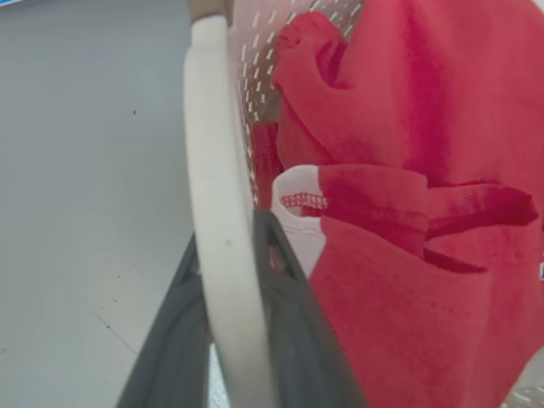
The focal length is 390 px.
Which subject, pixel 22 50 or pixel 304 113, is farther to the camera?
pixel 22 50

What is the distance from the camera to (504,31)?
0.152m

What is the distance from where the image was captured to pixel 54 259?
230mm

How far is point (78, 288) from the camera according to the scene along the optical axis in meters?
0.231

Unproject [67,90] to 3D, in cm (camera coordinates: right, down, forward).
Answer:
(-12.8, -7.0, 22.9)

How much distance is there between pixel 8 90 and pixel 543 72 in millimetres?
285

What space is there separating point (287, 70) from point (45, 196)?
0.570 feet

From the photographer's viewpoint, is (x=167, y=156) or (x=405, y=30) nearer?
(x=405, y=30)

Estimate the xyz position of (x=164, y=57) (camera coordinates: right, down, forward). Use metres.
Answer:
(-0.067, -0.091, 0.230)

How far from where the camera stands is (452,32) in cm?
14.8

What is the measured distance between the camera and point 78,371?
0.757 ft

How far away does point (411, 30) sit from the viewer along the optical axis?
15.0 centimetres

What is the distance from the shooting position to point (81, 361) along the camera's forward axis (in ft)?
0.758

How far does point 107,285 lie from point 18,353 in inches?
2.64

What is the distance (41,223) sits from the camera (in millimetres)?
229

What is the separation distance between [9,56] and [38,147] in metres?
0.063

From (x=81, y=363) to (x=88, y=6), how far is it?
220 millimetres

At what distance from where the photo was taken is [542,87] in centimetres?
15.6

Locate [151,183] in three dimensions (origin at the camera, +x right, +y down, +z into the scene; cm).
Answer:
(-7.4, -1.3, 23.2)

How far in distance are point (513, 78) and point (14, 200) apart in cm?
26.8

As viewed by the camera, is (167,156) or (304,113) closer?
(304,113)
